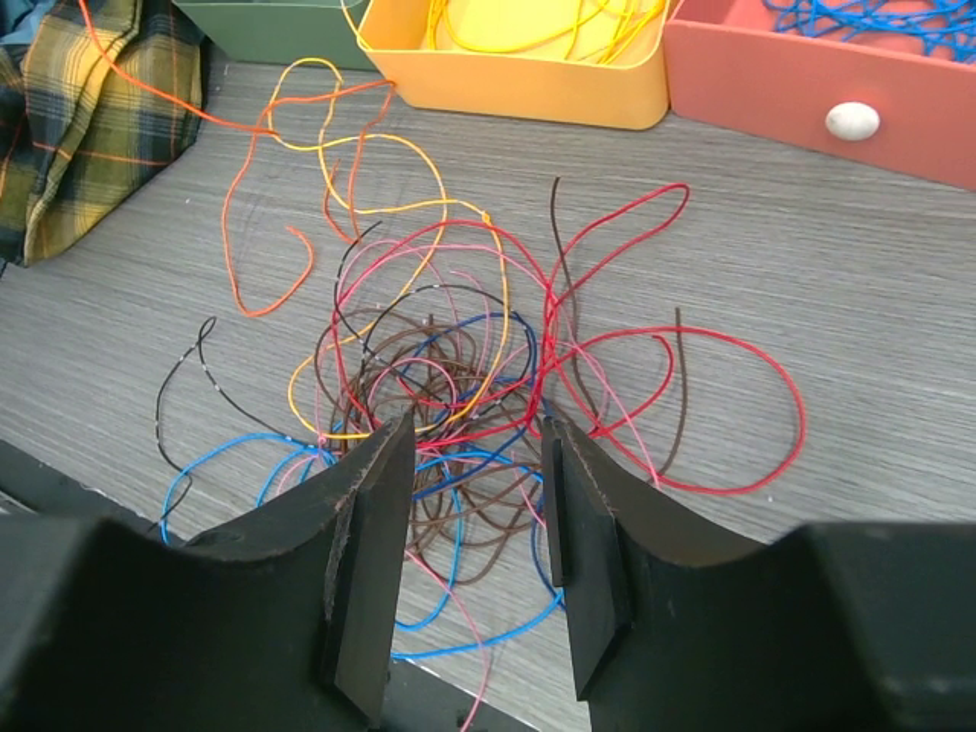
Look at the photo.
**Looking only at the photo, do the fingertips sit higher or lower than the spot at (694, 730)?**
Higher

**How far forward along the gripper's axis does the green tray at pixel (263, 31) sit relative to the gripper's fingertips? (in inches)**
Around 14.5 in

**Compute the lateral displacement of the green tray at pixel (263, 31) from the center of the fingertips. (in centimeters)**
16.0 cm left

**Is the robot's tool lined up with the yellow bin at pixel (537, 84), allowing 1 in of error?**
No

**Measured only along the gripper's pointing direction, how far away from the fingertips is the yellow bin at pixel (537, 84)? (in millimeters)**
Around 244 mm

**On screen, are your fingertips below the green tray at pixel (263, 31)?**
Yes

